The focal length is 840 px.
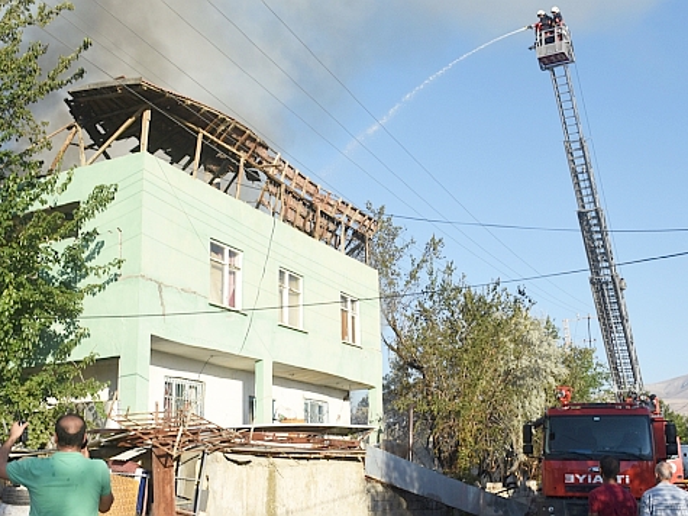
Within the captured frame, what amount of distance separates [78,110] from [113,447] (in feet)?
29.1

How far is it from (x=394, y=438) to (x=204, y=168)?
13.3 metres

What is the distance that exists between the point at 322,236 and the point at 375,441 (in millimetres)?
5897

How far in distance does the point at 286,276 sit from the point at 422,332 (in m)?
7.18

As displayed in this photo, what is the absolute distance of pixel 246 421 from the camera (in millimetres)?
20100

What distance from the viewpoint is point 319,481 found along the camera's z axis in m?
16.3

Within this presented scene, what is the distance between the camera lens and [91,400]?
14.9 metres

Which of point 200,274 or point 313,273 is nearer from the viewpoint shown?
point 200,274

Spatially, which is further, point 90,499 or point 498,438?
point 498,438

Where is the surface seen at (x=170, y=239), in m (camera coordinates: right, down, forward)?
(-3.51, -0.36, 17.00)

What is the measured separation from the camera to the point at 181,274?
17.2 metres

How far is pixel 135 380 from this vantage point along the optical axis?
51.5 ft

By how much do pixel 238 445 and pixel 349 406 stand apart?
35.4 ft

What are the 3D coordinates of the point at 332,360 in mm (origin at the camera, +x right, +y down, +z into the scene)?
(-302, 2657, 21952)

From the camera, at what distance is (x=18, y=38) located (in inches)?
570

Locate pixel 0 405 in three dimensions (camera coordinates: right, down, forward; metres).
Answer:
(-5.22, 2.24, 12.81)

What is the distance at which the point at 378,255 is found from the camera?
3307 centimetres

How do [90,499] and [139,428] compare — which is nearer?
[90,499]

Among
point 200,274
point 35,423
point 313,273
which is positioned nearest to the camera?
point 35,423

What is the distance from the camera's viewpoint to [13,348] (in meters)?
13.1

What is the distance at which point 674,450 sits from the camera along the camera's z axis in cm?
1389

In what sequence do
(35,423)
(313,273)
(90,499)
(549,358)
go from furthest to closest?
1. (549,358)
2. (313,273)
3. (35,423)
4. (90,499)

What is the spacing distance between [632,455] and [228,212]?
9.83 meters
